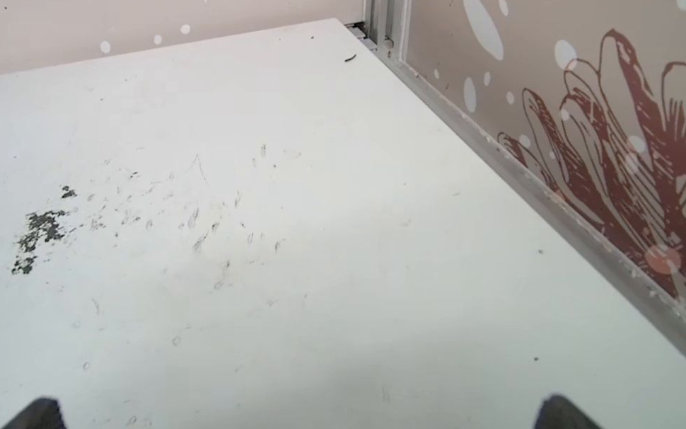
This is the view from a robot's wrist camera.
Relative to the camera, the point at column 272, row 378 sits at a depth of 21.9 cm.
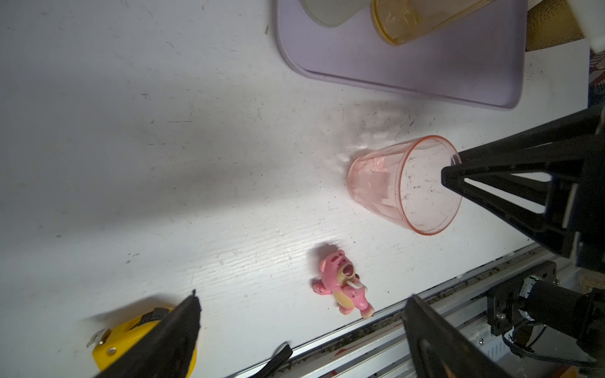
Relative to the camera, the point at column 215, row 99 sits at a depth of 17.5 cm.
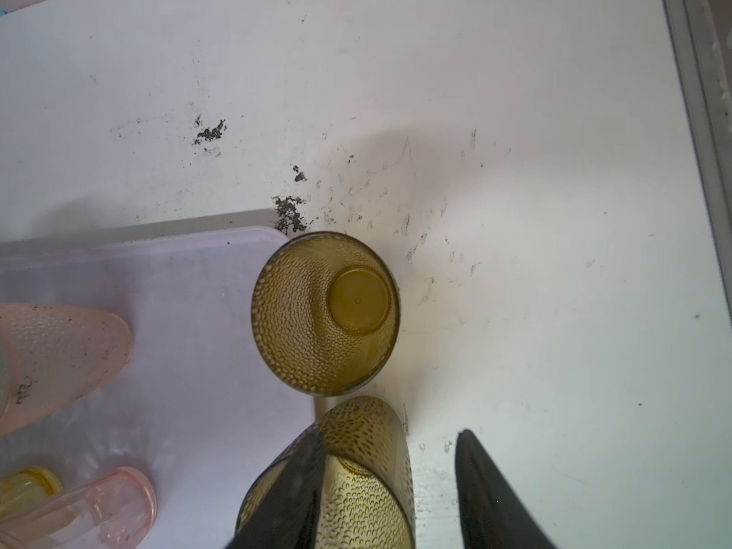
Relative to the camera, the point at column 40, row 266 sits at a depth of 27.4 cm.
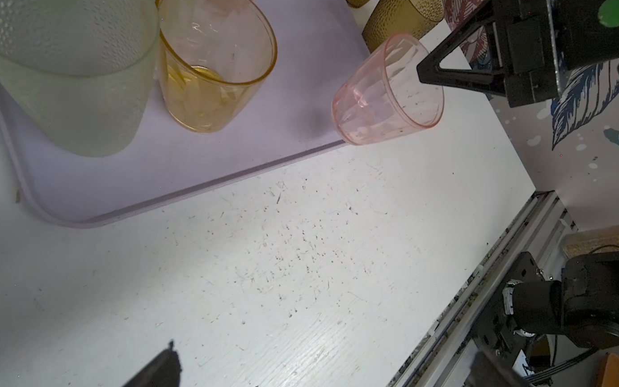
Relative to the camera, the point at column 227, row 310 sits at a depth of 25.4 cm.
